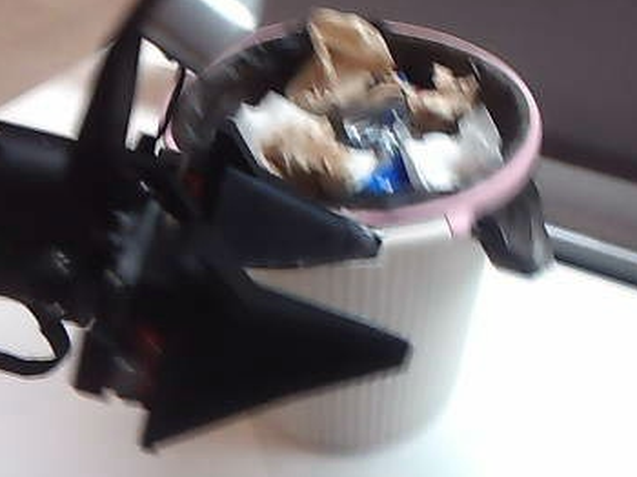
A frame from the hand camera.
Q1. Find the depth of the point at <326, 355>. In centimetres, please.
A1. Approx. 25.8 centimetres

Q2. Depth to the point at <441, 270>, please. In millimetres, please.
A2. Approx. 508 millimetres

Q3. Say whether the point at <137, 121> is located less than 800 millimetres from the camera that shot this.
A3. No

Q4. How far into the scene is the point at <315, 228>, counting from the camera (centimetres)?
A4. Approx. 33.2 centimetres

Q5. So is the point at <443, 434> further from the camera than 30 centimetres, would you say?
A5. Yes

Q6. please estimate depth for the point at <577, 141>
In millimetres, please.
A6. Approx. 859 millimetres

